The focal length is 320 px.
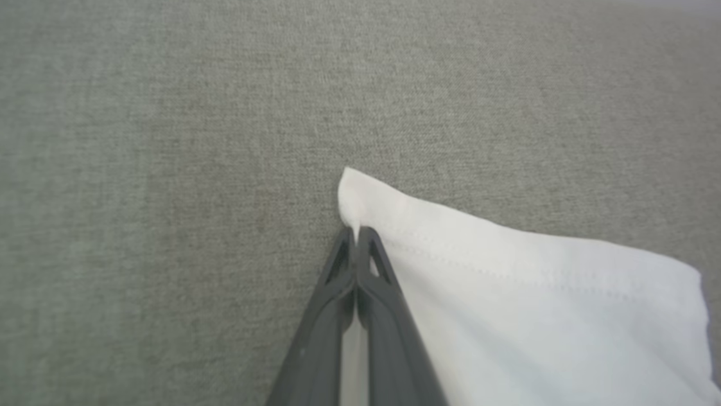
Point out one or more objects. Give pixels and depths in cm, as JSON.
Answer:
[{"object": "white sleeve", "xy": [521, 316], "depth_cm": 10.6}]

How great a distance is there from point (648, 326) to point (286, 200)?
0.135m

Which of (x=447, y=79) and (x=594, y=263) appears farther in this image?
(x=447, y=79)

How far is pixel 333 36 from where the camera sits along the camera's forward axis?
0.434 feet

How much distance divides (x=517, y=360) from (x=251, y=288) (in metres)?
0.087

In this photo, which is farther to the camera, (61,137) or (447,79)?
(447,79)

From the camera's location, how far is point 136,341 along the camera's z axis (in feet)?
0.272

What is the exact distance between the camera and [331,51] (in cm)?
12.9

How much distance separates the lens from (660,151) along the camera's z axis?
0.478 feet

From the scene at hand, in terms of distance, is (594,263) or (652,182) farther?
(652,182)

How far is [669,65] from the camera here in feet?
0.566

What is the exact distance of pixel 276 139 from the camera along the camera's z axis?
111 millimetres

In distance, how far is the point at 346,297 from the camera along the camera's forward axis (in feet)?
0.251

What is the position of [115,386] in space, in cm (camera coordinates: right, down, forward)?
(-6.5, 4.9, 7.8)

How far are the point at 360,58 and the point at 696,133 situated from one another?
175 millimetres

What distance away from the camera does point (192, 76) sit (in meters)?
0.114

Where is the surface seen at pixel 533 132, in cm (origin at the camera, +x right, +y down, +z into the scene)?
(7.4, -3.0, 13.5)

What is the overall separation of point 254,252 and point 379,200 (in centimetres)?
4.6
